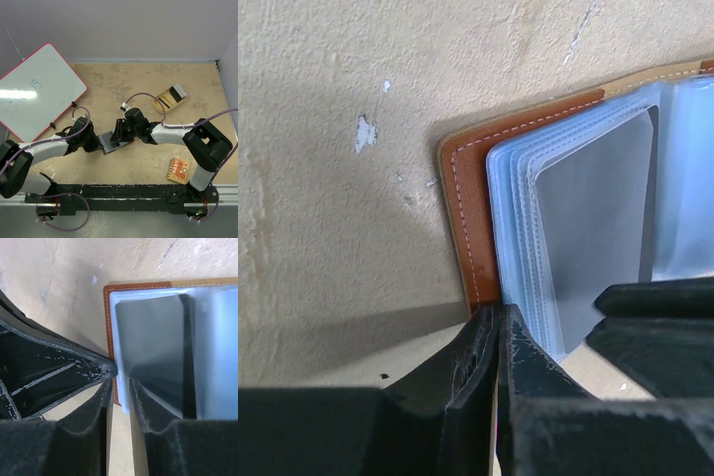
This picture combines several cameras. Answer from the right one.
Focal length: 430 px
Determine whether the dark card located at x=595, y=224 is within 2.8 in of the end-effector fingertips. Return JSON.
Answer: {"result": true}
